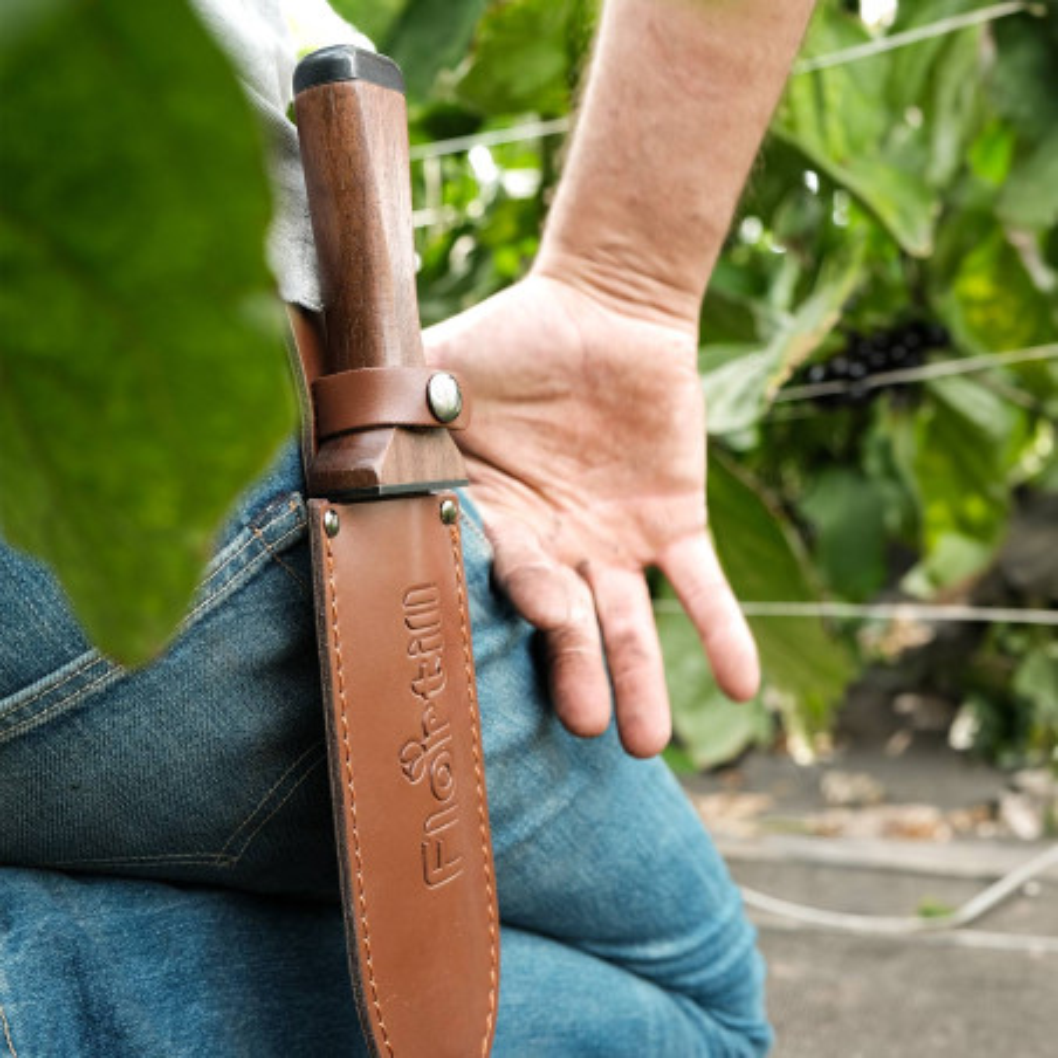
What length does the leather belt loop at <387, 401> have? At its longest, the leather belt loop at <387, 401> measures roughly 48 mm.
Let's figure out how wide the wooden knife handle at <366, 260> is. The wooden knife handle at <366, 260> has a width of 29 mm.
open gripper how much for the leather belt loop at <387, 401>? The leather belt loop at <387, 401> measures 17 mm across.
